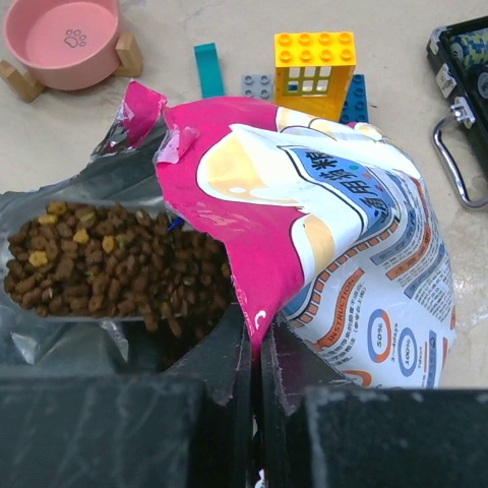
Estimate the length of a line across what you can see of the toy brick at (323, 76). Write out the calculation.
Real span ~ 6.3 cm
Edges: (276, 76), (353, 76)
Apparent span = 353 - 276 = 77 px
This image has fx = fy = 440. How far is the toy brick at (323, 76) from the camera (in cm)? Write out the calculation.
Distance from the camera = focal length * real span / apparent span = 440 * 6.3 / 77 = 36.0 cm
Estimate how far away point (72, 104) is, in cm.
49.8
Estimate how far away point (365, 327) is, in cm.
16.7
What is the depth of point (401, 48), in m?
0.511
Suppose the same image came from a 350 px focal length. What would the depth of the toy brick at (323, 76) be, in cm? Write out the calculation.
Distance from the camera = focal length * real span / apparent span = 350 * 6.3 / 77 = 28.6 cm
